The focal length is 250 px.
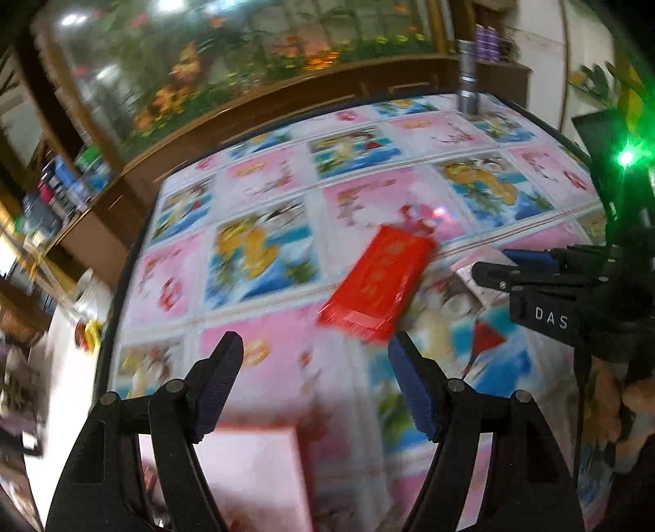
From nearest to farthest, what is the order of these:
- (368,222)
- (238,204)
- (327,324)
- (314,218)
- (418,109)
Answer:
(327,324) → (368,222) → (314,218) → (238,204) → (418,109)

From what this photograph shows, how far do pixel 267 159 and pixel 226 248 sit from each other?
0.611 feet

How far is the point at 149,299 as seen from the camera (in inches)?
10.73

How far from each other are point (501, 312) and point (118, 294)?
0.47 meters

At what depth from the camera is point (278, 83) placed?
0.90 m

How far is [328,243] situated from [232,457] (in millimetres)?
207

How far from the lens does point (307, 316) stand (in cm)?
20.4

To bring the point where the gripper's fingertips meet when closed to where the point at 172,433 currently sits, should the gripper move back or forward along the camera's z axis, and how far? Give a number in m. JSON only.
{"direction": "back", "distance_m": 0.082}

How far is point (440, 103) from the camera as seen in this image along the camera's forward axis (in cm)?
38.2

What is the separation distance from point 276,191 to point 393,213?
0.516ft

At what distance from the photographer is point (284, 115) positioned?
985mm

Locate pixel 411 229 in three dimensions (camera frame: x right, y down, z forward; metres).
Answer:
(0.091, -0.036, 0.225)

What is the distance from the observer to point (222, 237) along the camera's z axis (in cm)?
29.6

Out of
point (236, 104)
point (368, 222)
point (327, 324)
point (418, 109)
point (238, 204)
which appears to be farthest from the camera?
point (236, 104)

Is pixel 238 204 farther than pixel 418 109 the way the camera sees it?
No

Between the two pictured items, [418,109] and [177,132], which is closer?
[418,109]

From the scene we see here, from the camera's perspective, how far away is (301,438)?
147 millimetres

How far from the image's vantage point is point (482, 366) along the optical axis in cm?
14.0

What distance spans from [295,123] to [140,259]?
14.72 inches

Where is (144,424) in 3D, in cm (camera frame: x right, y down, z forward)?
(-5.6, 5.1, 5.6)

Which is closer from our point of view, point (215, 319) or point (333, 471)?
point (333, 471)

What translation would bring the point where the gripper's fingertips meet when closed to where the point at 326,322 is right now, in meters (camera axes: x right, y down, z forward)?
(0.009, 0.007, 0.059)

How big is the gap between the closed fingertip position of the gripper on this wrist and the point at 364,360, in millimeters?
62

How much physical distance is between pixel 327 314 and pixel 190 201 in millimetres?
328

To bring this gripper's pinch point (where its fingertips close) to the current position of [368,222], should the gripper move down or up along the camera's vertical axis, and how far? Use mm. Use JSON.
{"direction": "up", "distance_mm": 81}

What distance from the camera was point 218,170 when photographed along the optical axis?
405 millimetres

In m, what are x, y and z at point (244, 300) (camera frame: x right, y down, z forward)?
(-0.066, 0.030, 0.230)
